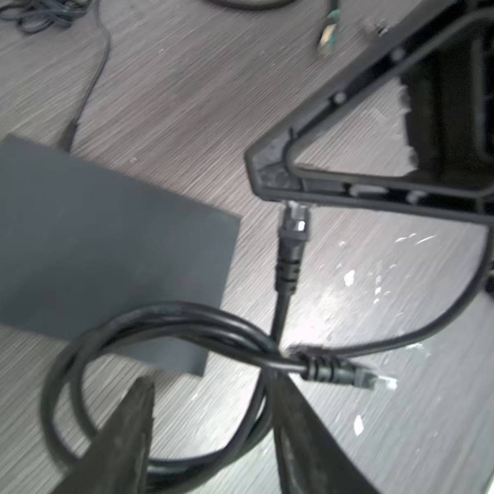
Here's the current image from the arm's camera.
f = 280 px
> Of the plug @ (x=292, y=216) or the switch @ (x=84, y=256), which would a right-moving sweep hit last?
the plug
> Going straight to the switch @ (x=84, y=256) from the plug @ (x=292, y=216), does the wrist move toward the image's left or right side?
left
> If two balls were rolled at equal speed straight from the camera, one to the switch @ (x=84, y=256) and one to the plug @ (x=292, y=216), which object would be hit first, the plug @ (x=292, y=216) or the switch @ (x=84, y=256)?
the plug
